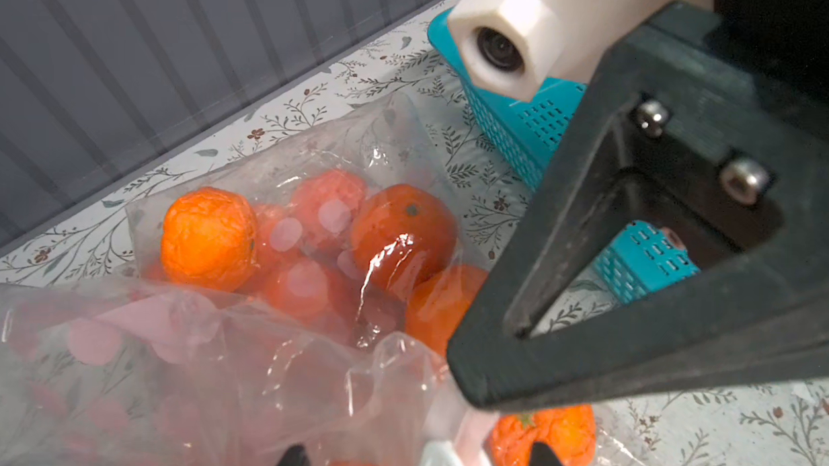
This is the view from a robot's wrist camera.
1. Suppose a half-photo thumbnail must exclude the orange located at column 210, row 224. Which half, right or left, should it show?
Right.
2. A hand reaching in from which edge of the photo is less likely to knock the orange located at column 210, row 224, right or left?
Right.
